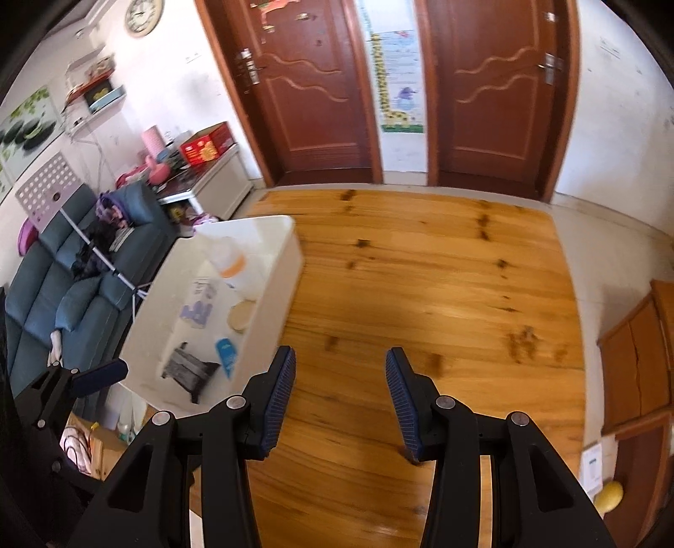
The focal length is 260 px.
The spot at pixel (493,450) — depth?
About 61 millimeters from the camera.
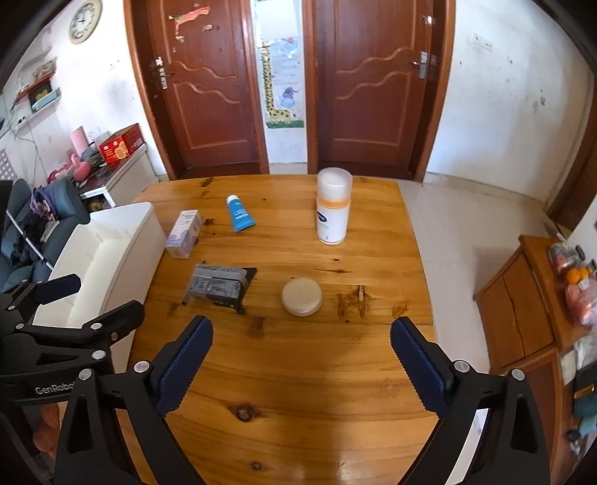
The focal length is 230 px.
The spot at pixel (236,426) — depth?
About 200 millimeters from the camera.
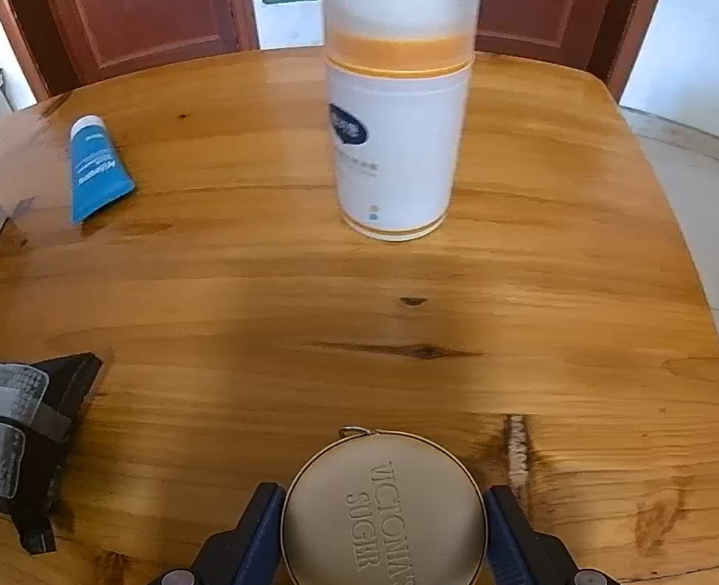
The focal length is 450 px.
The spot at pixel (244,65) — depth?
About 283 millimeters from the camera.
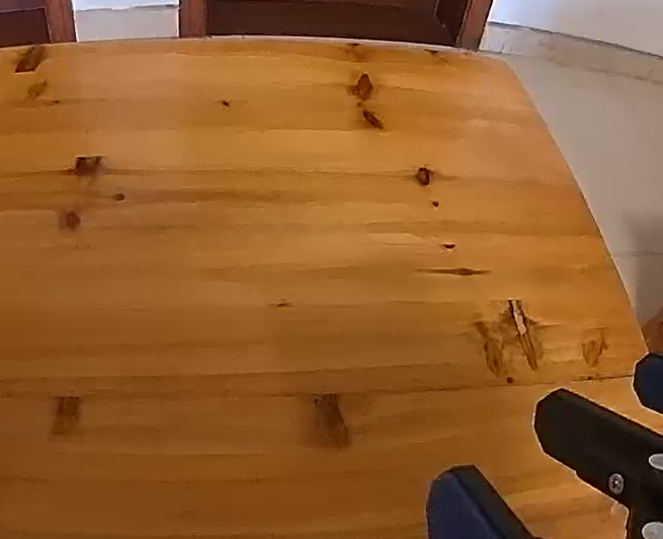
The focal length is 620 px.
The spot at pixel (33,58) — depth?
About 452 millimeters from the camera.
